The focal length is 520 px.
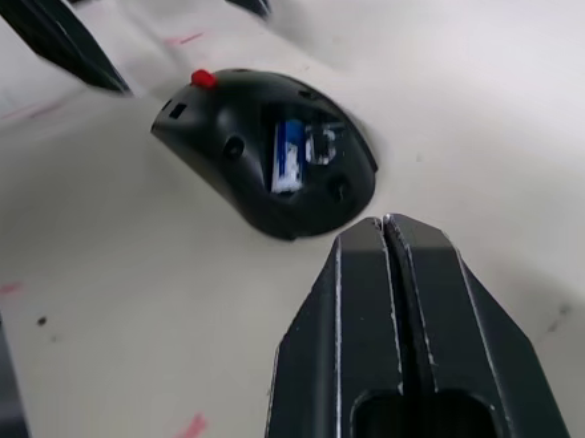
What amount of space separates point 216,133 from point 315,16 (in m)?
0.125

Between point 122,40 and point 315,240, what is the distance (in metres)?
0.198

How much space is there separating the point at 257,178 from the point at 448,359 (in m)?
0.149

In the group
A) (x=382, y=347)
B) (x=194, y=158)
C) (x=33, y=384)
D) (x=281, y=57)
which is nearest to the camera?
(x=382, y=347)

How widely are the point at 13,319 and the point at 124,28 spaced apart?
19.7 cm

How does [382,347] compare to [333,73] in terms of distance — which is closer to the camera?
[382,347]

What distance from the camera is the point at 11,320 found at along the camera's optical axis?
0.669ft

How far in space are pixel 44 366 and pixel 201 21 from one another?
0.214 meters

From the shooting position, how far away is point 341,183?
198 millimetres

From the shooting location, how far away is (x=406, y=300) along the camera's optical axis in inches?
2.74

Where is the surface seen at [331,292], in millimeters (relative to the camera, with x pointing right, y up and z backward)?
(5, -10, -70)

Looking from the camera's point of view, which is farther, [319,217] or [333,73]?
[333,73]

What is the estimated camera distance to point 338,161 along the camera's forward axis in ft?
0.654

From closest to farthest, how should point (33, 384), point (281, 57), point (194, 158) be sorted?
1. point (33, 384)
2. point (194, 158)
3. point (281, 57)

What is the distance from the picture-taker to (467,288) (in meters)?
0.069

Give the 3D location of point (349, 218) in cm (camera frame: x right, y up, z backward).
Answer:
(2.2, 0.1, -19.9)

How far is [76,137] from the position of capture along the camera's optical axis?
0.267 m

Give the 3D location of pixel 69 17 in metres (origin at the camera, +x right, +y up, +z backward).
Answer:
(-0.091, 0.083, -0.217)

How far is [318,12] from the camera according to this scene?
0.300 metres

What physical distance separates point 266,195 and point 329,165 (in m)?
0.026

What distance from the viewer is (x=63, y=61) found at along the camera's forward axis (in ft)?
0.718

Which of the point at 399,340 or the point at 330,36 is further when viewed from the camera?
the point at 330,36

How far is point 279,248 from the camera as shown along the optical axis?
20.2 cm
